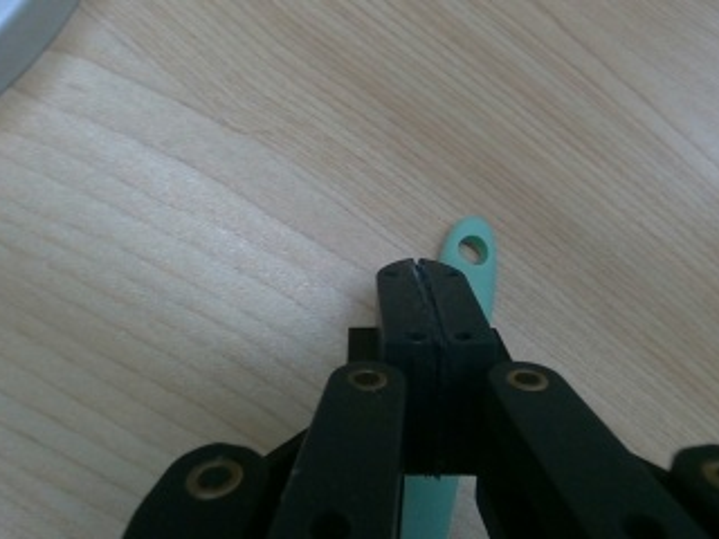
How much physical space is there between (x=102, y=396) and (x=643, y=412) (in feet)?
0.424

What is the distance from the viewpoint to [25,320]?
0.349ft

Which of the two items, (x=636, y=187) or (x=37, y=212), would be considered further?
(x=636, y=187)

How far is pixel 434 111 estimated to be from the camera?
5.16 inches

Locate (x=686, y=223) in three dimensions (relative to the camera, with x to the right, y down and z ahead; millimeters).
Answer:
(93, -13, 136)

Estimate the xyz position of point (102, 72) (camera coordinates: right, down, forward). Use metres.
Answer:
(-0.062, -0.048, 0.120)

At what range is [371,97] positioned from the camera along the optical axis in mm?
129

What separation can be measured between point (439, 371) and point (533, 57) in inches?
4.23

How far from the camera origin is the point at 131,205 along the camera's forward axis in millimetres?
115

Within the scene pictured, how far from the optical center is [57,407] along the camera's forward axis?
10.4cm

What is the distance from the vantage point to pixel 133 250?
113 mm

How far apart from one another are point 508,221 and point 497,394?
7.1 cm

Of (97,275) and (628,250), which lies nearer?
(97,275)

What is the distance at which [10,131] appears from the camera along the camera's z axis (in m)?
0.114

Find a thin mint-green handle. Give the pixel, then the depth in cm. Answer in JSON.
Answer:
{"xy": [475, 254], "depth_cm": 12.6}

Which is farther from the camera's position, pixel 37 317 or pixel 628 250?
pixel 628 250

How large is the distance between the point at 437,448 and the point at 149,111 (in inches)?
3.99

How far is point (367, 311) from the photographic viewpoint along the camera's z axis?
0.386 feet
